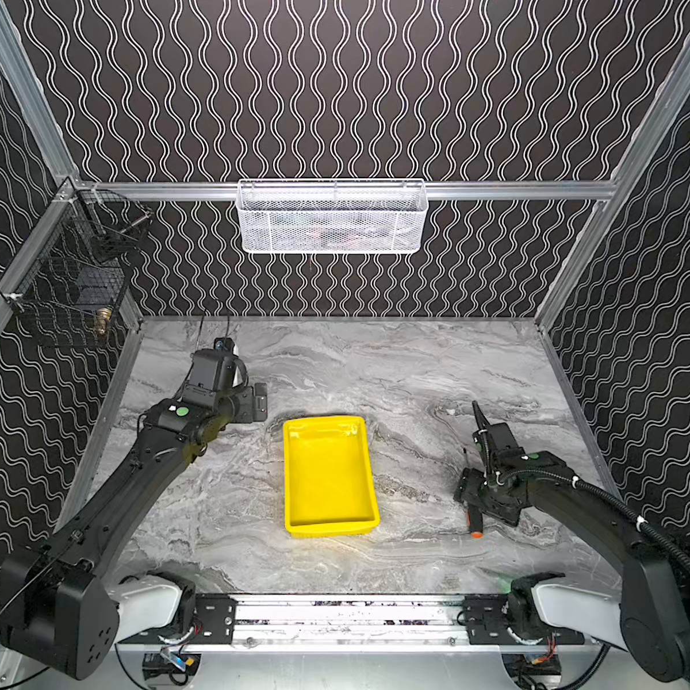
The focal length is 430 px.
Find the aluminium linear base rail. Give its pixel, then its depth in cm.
(261, 623), 76.9 cm
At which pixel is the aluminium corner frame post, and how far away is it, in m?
(583, 255), 1.067 m
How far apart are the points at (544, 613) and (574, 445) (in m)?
0.472
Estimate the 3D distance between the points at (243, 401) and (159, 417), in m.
0.195
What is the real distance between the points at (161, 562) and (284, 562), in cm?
23.6
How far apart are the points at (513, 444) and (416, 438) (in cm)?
29.8
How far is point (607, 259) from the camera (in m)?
1.005
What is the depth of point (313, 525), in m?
0.806
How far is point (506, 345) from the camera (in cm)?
117.2
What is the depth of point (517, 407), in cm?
104.4
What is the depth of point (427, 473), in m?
0.940
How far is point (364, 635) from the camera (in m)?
0.747
